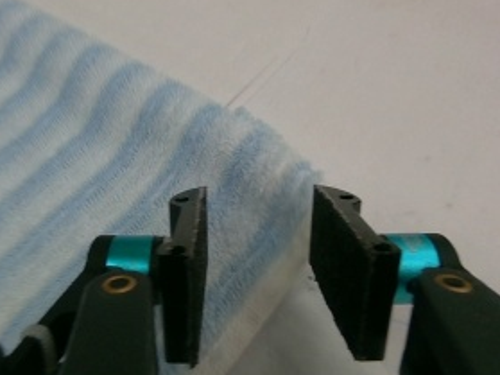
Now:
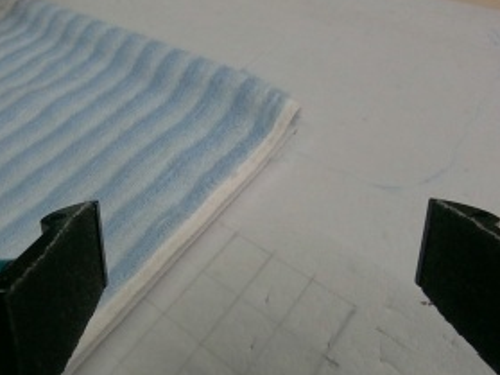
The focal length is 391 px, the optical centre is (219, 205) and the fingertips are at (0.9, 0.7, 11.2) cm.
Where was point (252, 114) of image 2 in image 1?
[254, 214]
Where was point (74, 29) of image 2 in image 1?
out of view
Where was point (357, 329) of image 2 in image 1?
out of view
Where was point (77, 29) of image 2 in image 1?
out of view
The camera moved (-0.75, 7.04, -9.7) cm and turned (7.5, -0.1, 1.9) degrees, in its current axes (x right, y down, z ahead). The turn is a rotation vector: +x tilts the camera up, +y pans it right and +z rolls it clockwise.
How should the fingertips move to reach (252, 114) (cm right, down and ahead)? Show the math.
In image 1: (254, 214)
Lens distortion: small
With the camera's turn undone = (254, 214) rotated by (-7.5, 0.1, -1.9) degrees = (256, 264)
Shift in y = 264 - 114 = 150 px
Pixels from centre = 264 - 205 = 59 px
Depth = (focal length * move down - pixels from centre * move ahead) / shift = (391 * 7.04 - 59 * (-9.7)) / 150 = (2752.64 - (-572.3)) / 150 = 3324.94 / 150 = 22.2 cm
Right of the camera = (x - centre x) * depth / focal length = (252 - 219) * 22.2 / 391 = 1.9 cm
Down from the camera = (y - centre y) * depth / focal length = (114 - 205) * 22.2 / 391 = -5.2 cm
Offset = (right, down, depth) - fingertips = (1.9, -5.2, 22.2) - (0.9, 0.7, 11.2) = (1.0, -5.9, 11.0) cm
Between the fingers? no
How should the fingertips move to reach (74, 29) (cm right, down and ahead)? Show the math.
In image 1: out of view, so can't triangulate
Depth by eye ~ 28.6 cm
Right of the camera ~ -10.7 cm
Down from the camera ~ -13.0 cm
Offset = (right, down, depth) - fingertips = (-10.7, -13.0, 28.6) - (0.9, 0.7, 11.2) = (-11.6, -13.7, 17.4) cm
Between the fingers? no
